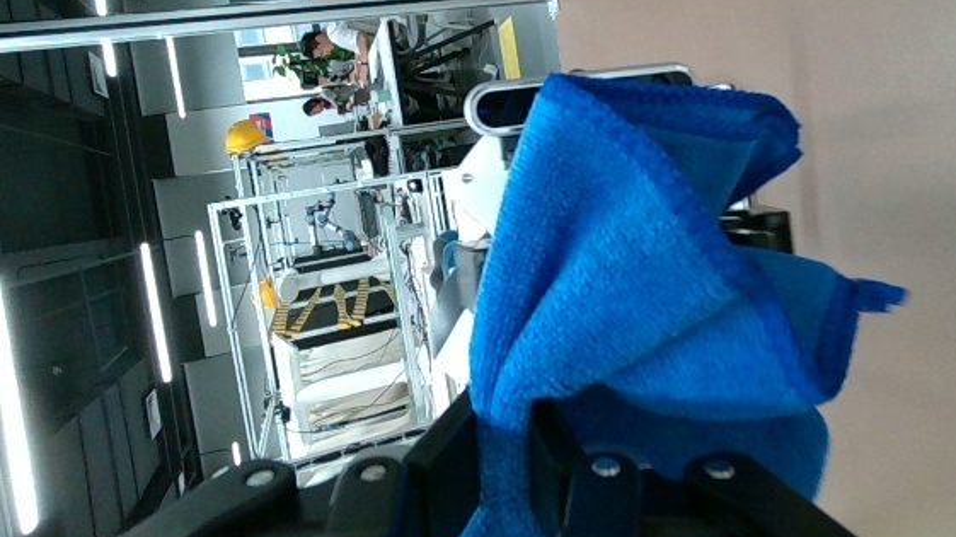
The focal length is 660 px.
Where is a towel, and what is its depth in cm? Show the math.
Position in the image: (648, 309)
Opposite edges: (474, 323), (849, 361)
Size in the image = √((849 − 474)² + (361 − 323)²) = 377 px
Real size ≈ 8.2 cm
Distance = focal length × real size ÷ size in the image = 660 × 8.2 ÷ 377 = 14.4 cm
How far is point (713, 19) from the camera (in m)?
0.950
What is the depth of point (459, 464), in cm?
12.8
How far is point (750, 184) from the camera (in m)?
0.162
